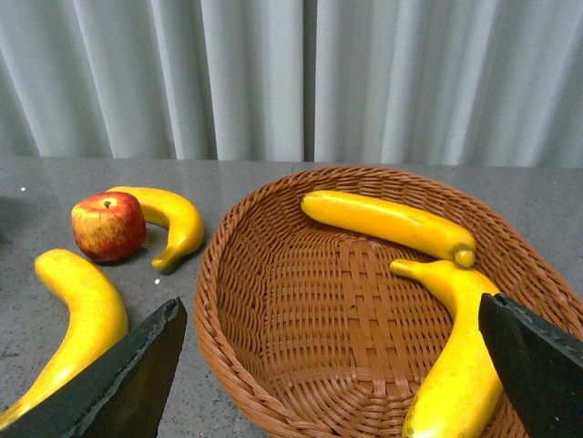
The banana seen at 415,228 — how wide is it in reality?
(A) 0.027 m
(B) 0.039 m
(C) 0.085 m
(D) 0.058 m
(B)
The banana seen at 415,228, length end to end?
(A) 0.073 m
(B) 0.274 m
(C) 0.114 m
(D) 0.177 m
(D)
